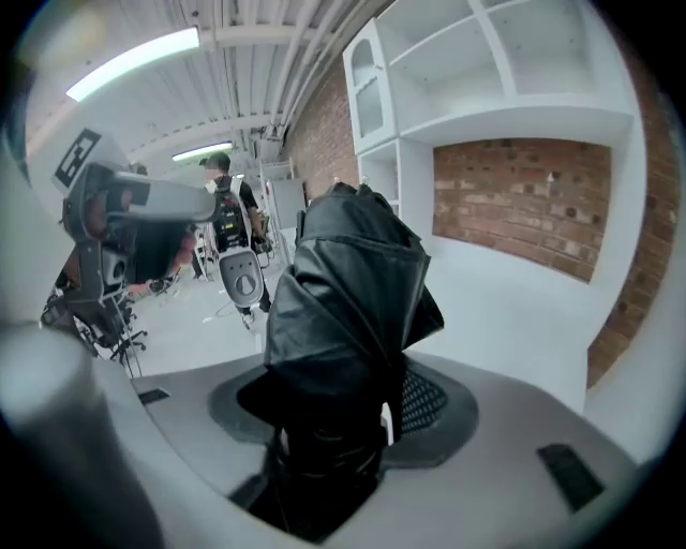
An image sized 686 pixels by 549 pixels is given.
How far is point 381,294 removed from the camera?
0.273ft

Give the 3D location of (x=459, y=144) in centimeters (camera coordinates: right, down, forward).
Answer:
(51.1, -55.0, 50.1)

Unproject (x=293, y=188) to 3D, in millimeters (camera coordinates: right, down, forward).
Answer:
(-784, -1341, 2408)

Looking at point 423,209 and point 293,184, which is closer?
point 423,209

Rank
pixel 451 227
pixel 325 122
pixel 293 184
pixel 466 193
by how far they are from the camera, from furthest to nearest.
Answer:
pixel 293 184
pixel 325 122
pixel 451 227
pixel 466 193

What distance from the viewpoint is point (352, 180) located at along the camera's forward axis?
4.364ft

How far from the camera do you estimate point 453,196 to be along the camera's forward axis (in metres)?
0.62

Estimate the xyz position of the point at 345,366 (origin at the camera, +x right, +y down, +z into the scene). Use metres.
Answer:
(0.002, 0.048, 0.074)

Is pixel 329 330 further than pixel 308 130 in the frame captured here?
No

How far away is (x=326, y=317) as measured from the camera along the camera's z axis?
0.07m

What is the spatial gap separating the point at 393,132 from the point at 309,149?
200.5cm

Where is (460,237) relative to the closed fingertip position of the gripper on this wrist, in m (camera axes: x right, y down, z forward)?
(0.564, -0.209, 0.546)

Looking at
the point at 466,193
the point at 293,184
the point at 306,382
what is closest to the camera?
the point at 306,382

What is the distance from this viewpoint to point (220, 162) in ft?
2.93

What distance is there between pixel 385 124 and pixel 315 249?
703 mm

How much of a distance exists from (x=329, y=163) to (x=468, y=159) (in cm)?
145.6

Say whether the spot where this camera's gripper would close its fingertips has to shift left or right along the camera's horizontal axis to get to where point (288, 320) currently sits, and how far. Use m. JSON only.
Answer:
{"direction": "left", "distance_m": 0.019}

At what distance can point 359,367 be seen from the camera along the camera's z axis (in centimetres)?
7.6

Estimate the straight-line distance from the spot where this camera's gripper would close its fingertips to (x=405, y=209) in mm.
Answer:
636

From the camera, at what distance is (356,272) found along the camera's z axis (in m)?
0.08

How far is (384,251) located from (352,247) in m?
0.02

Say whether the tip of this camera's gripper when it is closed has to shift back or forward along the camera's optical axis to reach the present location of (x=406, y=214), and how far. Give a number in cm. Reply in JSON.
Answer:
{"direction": "forward", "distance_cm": 50.6}

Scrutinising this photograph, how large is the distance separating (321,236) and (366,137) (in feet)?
2.60

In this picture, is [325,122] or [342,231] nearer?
[342,231]

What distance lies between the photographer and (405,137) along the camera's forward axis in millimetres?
493

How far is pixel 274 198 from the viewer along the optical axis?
7.614 ft

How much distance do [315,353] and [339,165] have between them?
1.74m
